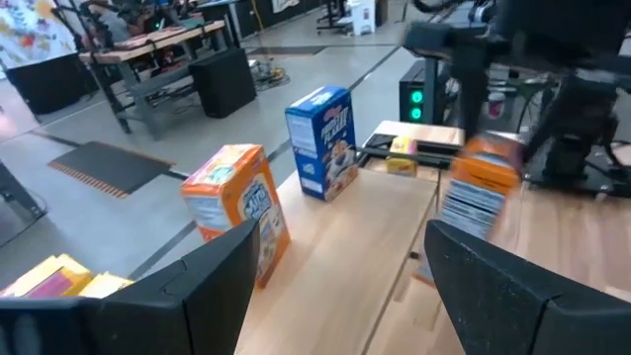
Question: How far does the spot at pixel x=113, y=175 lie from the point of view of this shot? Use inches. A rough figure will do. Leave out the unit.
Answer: 107

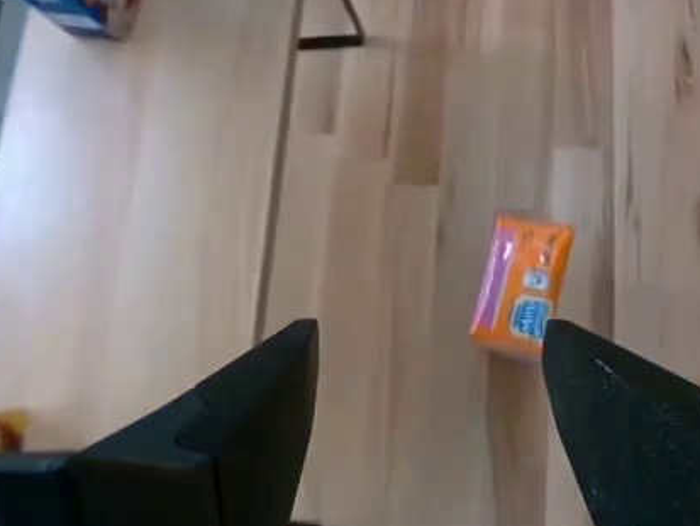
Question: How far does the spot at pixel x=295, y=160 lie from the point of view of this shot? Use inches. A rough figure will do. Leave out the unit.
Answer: 19

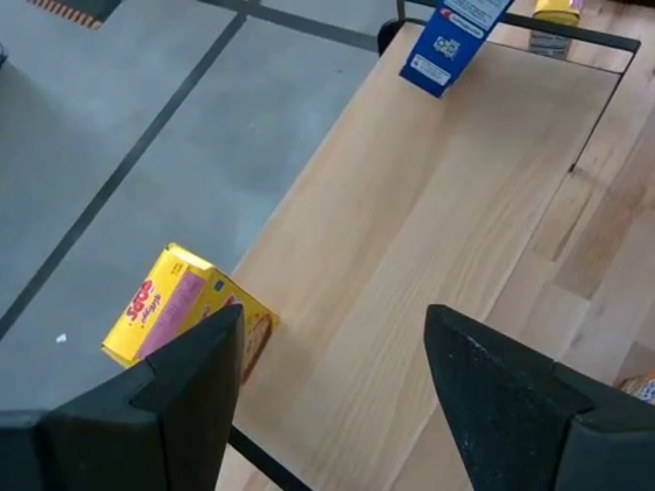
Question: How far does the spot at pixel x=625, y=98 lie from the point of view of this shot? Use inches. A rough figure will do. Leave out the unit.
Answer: 21

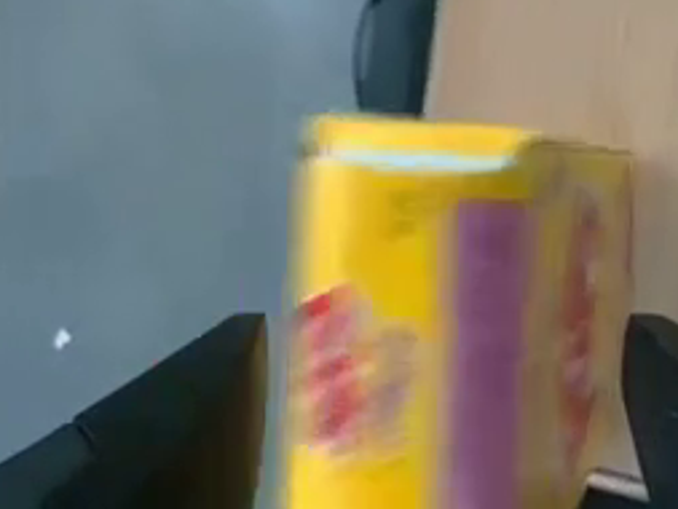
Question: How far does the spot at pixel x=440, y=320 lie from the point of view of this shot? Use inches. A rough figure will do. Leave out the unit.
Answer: 5

